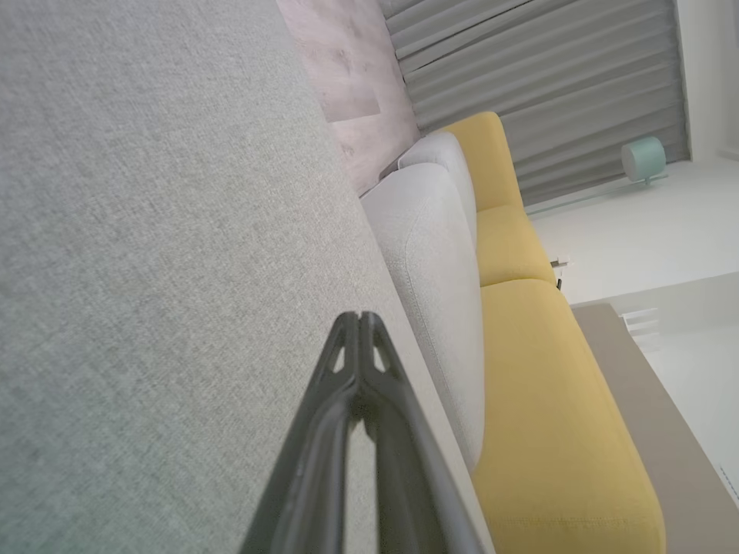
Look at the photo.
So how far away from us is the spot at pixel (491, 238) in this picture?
85.8 in.
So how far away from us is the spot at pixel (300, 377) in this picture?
7.5 in.
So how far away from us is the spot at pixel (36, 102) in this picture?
4.3 in.
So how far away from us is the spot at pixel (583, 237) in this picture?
100.1 in.
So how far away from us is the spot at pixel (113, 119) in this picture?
5.2 in.
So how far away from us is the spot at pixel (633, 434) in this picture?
45.7 in.
